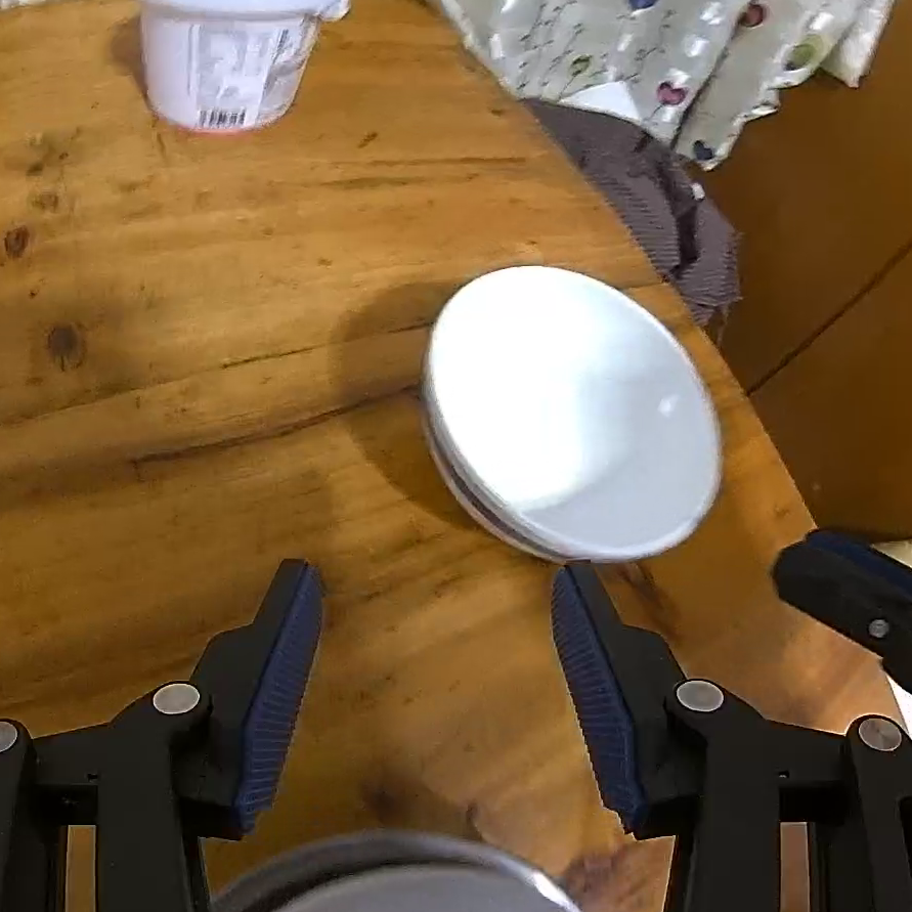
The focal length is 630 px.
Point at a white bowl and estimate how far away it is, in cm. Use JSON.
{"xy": [568, 410], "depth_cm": 24.8}
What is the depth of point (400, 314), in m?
0.281
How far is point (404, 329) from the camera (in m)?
0.277
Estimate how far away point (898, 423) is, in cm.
75.0
